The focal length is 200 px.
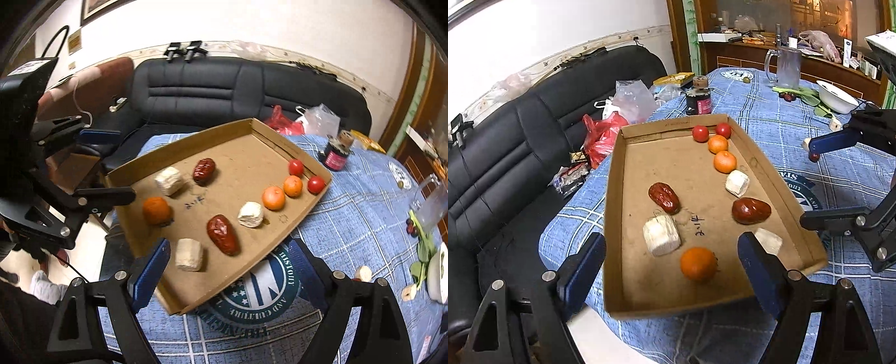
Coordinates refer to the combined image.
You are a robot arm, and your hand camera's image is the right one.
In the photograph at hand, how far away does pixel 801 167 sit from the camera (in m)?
0.275

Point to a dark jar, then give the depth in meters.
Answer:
(697, 99), 0.399 meters

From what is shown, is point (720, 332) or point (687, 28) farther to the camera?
point (687, 28)

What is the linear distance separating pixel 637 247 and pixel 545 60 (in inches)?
50.16

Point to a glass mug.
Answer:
(787,65)

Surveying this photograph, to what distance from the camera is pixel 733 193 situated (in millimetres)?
242

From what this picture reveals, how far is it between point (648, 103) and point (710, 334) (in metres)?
0.850

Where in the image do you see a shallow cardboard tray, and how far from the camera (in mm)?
(642, 305), 158 mm

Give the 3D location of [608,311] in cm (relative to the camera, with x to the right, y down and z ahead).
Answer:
(-4.9, 10.0, 12.6)

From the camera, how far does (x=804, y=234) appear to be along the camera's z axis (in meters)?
0.173

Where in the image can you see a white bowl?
(835,95)

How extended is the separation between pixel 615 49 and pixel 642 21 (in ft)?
1.525

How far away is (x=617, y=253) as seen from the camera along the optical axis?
0.625ft

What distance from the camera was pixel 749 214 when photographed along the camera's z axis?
19.7 centimetres

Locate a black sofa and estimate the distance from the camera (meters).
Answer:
(503, 162), 0.706 meters

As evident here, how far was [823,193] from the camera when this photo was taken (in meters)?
0.234

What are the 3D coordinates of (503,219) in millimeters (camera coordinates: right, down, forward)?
(-834, 186, 714)

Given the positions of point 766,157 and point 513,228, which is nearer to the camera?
point 766,157

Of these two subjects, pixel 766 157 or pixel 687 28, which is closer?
pixel 766 157

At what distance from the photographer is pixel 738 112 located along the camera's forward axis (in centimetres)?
41.8

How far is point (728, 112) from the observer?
42.6 centimetres

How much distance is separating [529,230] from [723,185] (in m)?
0.832
